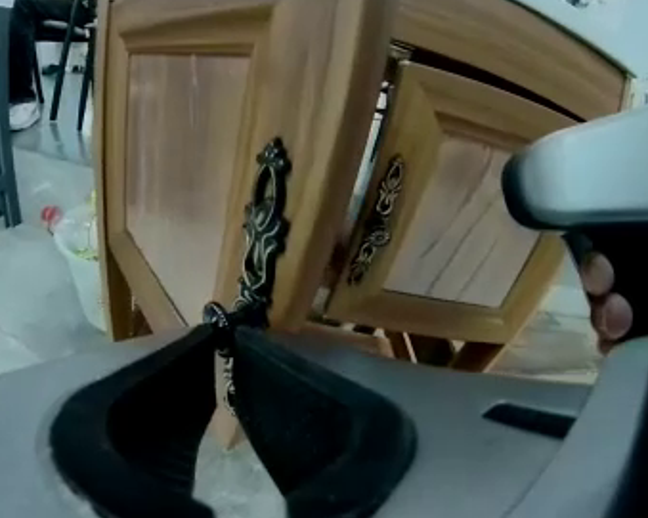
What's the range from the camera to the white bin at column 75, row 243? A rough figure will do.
About 42 centimeters.
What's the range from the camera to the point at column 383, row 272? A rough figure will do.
About 34 centimeters.
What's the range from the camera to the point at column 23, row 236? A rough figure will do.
About 61 centimeters.
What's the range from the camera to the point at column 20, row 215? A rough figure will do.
About 63 centimeters.
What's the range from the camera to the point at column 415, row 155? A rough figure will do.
About 27 centimeters.
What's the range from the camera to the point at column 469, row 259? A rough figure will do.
About 34 centimeters.
